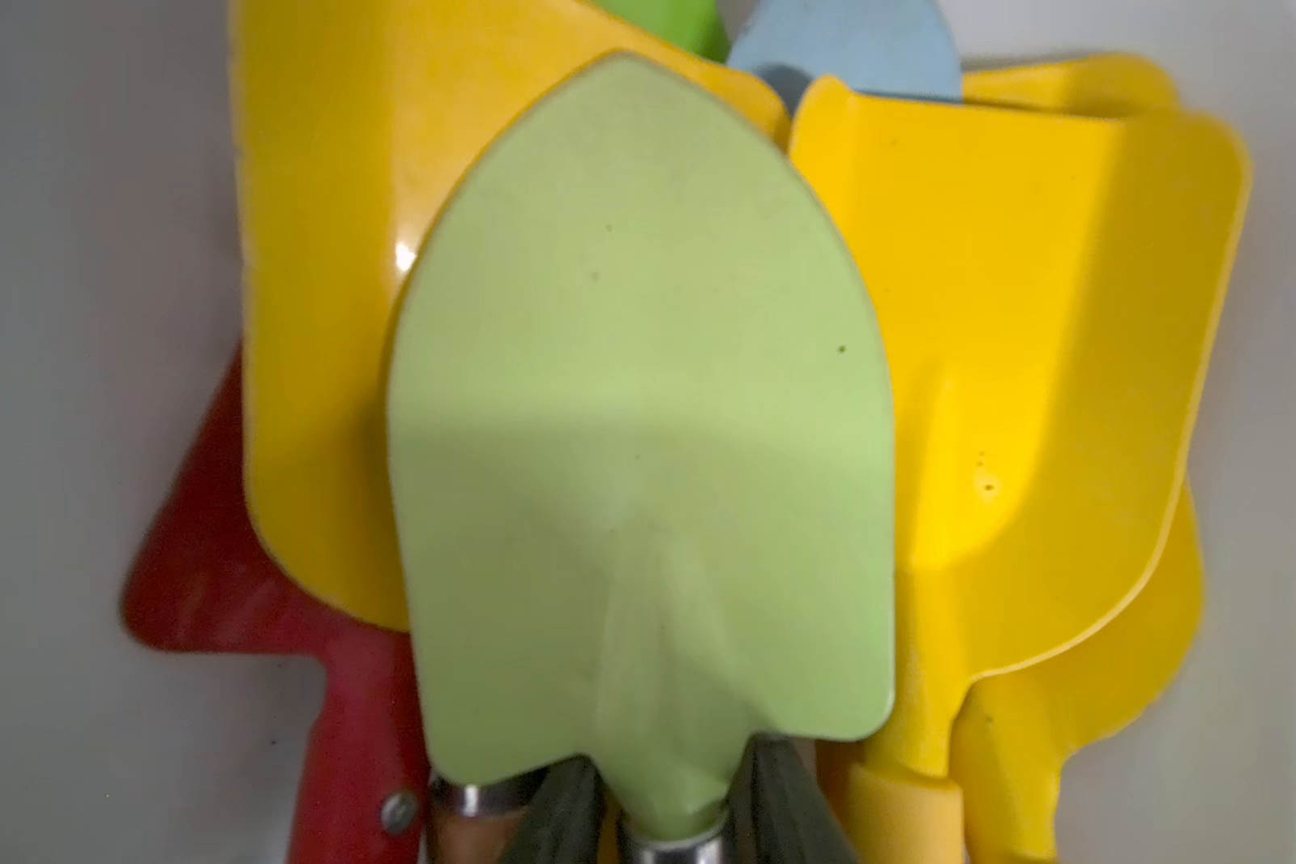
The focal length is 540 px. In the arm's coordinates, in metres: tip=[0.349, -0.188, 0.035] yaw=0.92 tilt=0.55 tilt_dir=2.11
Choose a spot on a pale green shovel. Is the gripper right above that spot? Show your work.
Pale green shovel: at (642, 403)
Spot straight below the gripper: (668, 778)
Error right in the picture ≈ -0.009 m
Error up in the picture ≈ 0.058 m
Picture right, in the arm's axes = (cos(yaw), sin(yaw)) = (cos(0.92), sin(0.92)) = (0.606, 0.796)
Picture up, in the arm's axes = (-sin(yaw), cos(yaw)) = (-0.796, 0.606)
Move = error right * picture right + error up * picture up = -0.009 * (0.606, 0.796) + 0.058 * (-0.796, 0.606) = (-0.052, 0.028) m
Target = tip + move = (0.349, -0.188) + (-0.052, 0.028) = (0.297, -0.160) m
Length of the move = sqrt((-0.052)^2 + 0.028^2) = 0.059 m
Lined up (within 0.02 m)? 0.059 >= 0.02, so no
